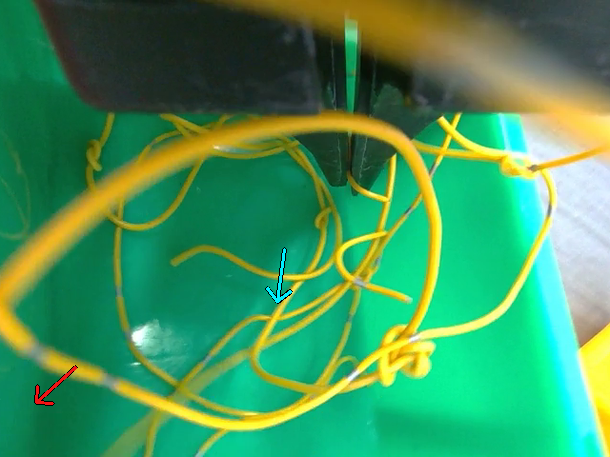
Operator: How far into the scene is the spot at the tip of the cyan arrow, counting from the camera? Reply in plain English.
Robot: 150 millimeters from the camera.
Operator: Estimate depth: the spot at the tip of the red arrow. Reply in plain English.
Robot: Roughly 115 millimeters.
